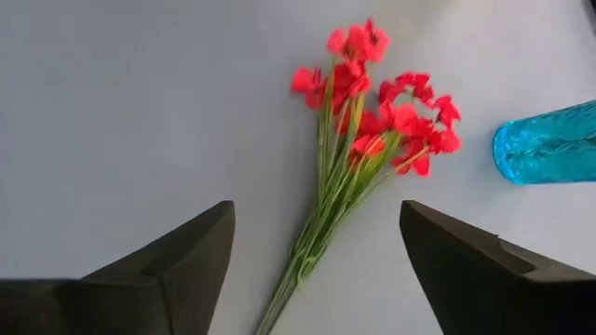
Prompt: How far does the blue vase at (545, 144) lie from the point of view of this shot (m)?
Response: Looks like 0.244 m.

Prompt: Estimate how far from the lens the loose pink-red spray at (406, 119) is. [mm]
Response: 218 mm.

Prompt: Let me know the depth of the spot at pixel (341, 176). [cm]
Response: I'd say 21.9 cm.

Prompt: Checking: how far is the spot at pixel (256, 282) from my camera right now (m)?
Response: Roughly 0.217 m.

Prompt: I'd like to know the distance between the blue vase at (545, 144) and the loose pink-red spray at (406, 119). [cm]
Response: They're about 12.7 cm apart.

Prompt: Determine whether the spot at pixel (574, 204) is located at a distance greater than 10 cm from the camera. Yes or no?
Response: yes

